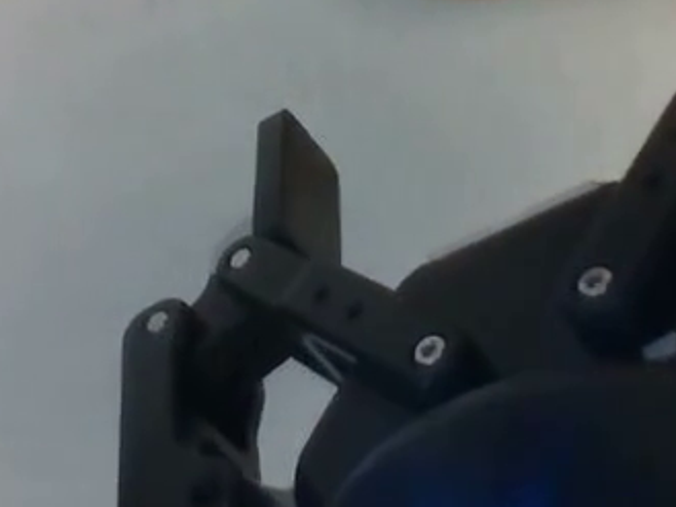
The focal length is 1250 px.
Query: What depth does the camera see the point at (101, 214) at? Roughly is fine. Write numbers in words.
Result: Fifty-two centimetres
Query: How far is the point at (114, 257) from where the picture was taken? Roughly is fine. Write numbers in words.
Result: Fifty-three centimetres
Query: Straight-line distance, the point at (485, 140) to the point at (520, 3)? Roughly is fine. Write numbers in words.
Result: Six centimetres
